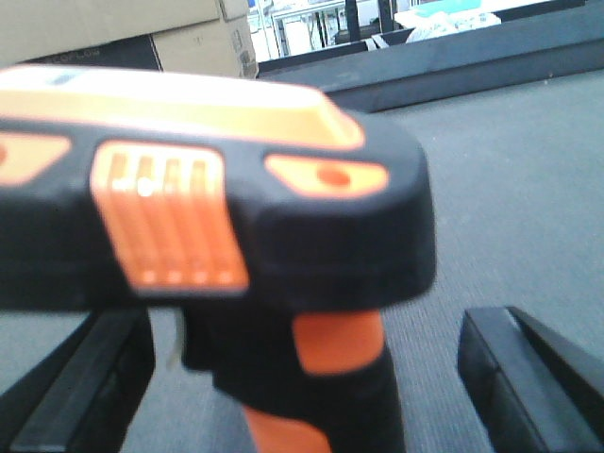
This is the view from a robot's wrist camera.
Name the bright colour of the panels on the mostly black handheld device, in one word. Orange
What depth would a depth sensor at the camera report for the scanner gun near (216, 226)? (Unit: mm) About 80 millimeters
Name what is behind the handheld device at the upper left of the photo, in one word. Boxes
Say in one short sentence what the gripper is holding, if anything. The gripper isn't holding anything.
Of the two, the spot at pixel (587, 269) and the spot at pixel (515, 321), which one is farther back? The spot at pixel (587, 269)
